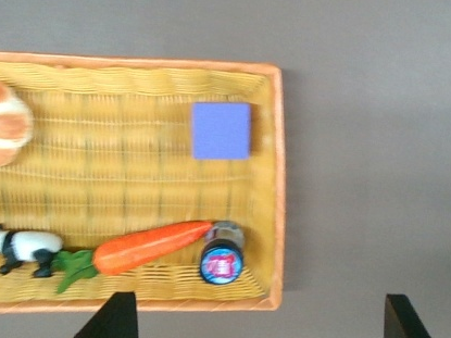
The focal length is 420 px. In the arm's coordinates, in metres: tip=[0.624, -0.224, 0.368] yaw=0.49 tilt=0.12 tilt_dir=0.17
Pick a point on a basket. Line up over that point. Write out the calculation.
Basket: pixel (108, 169)
Going straight down, the gripper lands at: (245, 174)
Gap right in the picture ≈ -0.166 m
Gap up in the picture ≈ 0.012 m
Picture right, in the arm's axes = (cos(yaw), sin(yaw)) = (cos(0.49), sin(0.49)) = (0.882, 0.471)
Picture up, in the arm's axes = (-sin(yaw), cos(yaw)) = (-0.471, 0.882)
Move = gap right × picture right + gap up × picture up = -0.166 × (0.882, 0.471) + 0.012 × (-0.471, 0.882) = (-0.152, -0.068) m
Goal = tip + move = (0.624, -0.224) + (-0.152, -0.068) = (0.472, -0.292) m
Distance to move = √((-0.152)² + (-0.068)²) = 0.167 m
Lined up already (within 0.02 m)? 0.167 ≥ 0.02, so no
